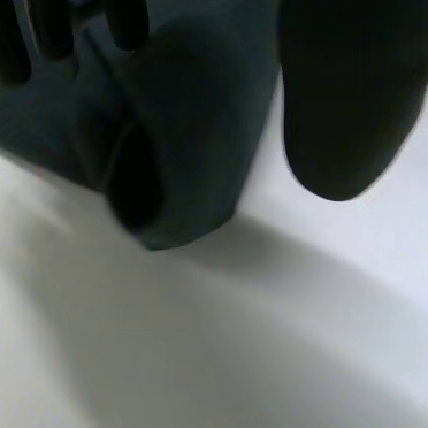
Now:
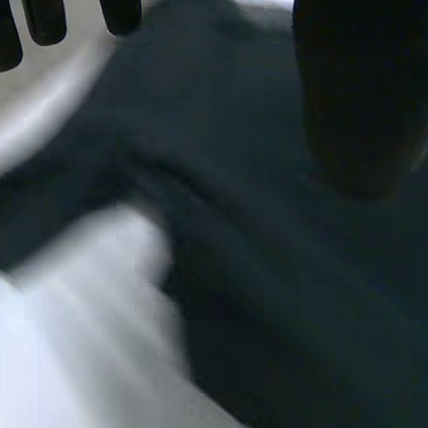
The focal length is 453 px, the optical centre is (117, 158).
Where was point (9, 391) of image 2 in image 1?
out of view
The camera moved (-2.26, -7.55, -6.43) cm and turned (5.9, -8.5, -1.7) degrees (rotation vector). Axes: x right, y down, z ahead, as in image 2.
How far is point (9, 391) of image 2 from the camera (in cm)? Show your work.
In image 1: out of view, so can't triangulate
Depth ~ 31.0 cm
